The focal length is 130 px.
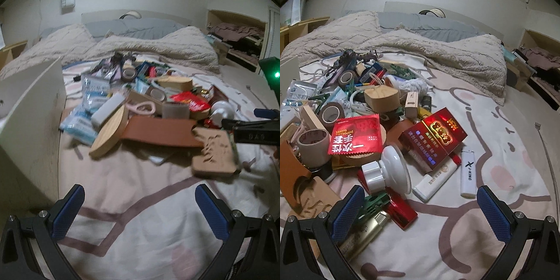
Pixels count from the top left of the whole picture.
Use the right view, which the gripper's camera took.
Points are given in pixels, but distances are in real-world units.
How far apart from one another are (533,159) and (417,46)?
1.691 feet

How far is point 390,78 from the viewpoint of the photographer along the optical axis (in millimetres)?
202

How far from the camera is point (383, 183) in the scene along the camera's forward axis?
0.361ft

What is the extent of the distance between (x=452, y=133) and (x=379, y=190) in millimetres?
120

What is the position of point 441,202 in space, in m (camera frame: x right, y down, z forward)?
(0.025, 0.070, 0.136)

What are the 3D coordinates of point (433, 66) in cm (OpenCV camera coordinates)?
(4.6, -26.0, 41.9)

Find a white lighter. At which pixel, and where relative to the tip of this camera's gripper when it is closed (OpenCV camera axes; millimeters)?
[468, 173], offset (60, -2, 33)

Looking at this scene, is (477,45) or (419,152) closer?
(419,152)

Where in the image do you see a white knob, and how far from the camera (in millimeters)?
[385, 173], 112 millimeters

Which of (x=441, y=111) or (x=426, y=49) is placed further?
(x=426, y=49)

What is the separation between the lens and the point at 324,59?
396mm

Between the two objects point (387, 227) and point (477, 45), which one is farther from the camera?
point (477, 45)

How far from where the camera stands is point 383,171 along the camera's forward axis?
11.3 centimetres

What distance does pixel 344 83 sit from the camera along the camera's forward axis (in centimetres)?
23.2

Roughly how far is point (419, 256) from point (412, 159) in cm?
11.6

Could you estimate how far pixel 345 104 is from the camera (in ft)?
0.63

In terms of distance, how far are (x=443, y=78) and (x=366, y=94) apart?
27.1 cm

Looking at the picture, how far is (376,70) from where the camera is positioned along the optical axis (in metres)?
0.26

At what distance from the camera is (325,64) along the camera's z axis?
1.190 feet
